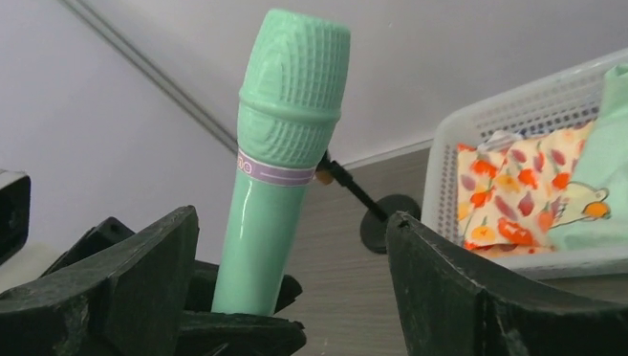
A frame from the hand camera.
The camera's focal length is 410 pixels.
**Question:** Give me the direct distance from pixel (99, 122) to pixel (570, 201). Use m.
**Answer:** They're about 0.77 meters apart.

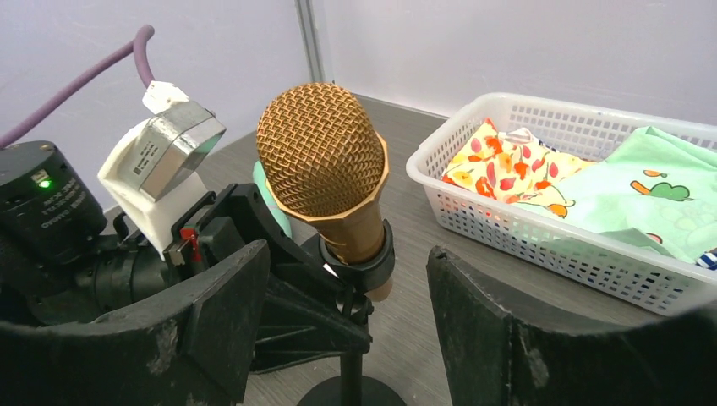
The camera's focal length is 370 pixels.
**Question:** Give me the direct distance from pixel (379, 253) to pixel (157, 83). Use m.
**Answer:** They're about 0.15 meters apart.

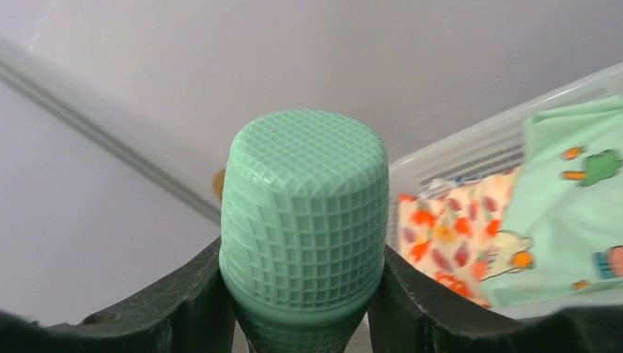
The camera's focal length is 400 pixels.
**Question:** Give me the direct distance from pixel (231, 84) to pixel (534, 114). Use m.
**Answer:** They're about 0.46 meters apart.

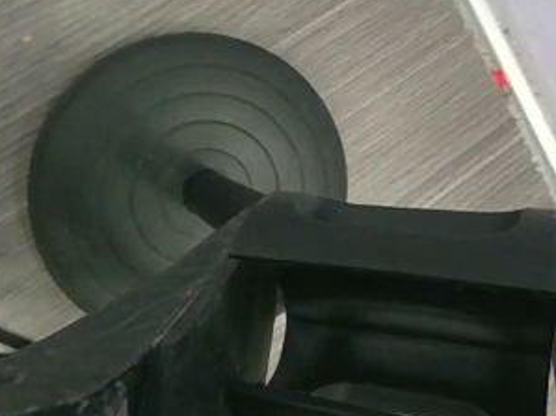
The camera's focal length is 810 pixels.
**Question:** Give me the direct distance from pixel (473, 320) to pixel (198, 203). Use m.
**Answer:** They're about 0.18 meters apart.

